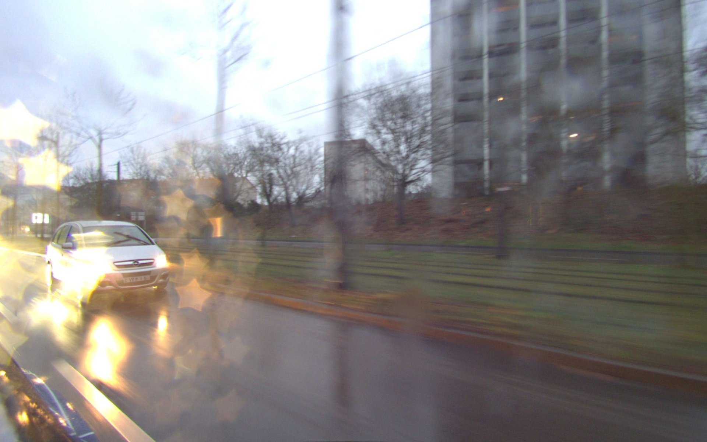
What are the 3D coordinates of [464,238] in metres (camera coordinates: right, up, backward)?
(8.07, -1.27, -25.57)

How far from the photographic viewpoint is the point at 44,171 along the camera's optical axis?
23215 millimetres

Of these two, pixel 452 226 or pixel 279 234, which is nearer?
pixel 452 226

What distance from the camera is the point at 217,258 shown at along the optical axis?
15.7 metres

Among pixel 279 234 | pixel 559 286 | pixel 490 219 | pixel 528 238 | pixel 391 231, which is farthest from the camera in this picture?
pixel 279 234

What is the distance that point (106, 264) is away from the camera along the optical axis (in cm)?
814

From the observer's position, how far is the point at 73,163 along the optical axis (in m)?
23.2

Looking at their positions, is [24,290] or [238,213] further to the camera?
[238,213]

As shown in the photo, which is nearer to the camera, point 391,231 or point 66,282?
point 66,282

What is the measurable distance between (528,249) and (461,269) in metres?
12.1

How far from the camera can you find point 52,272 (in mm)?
9074

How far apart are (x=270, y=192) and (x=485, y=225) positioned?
97.2ft

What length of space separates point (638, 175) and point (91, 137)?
3199 centimetres

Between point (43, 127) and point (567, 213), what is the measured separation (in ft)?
110

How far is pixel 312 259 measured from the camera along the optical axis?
14.5 m

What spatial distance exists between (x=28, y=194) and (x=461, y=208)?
6523 centimetres

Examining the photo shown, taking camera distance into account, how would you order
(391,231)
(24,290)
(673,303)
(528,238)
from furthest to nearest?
(391,231)
(528,238)
(24,290)
(673,303)

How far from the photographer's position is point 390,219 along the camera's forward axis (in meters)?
32.4

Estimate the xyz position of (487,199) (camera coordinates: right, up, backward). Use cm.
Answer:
(1112, 159, -2934)

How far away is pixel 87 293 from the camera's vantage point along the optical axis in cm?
796

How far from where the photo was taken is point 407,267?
11.7 metres

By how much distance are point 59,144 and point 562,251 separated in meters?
27.8

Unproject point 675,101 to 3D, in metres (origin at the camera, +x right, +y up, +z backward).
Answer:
(3.58, 1.25, -4.02)
